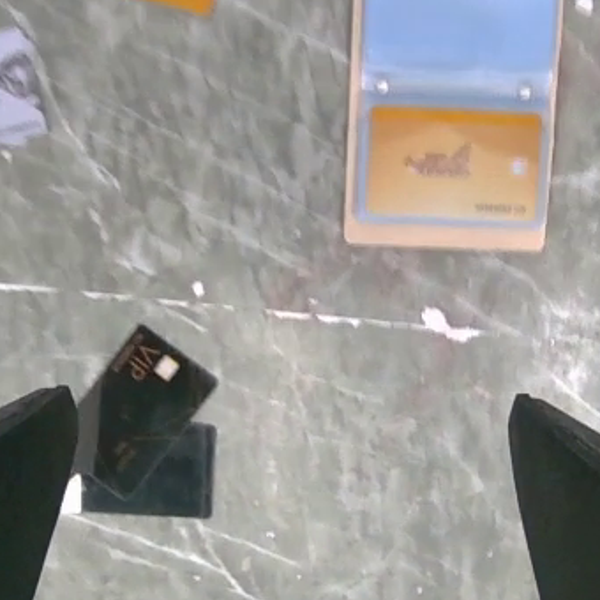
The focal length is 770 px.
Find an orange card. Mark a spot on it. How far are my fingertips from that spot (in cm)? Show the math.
Where the fingertips would meet: at (289, 410), depth ≈ 14.9 cm
Orange card: at (456, 157), depth ≈ 38.4 cm
Ahead = object depth - fingertip depth = 38.4 - 14.9 = 23.5 cm
Right of the fingertips ≈ 7.4 cm
Down from the fingertips ≈ -9.9 cm
Straight-line distance = √(ahead² + right² + down²) = √(23.5² + 7.4² + (-9.9)²) = 26.6 cm
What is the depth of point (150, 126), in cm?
39.4
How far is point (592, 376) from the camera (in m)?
0.409
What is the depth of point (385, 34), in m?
0.380
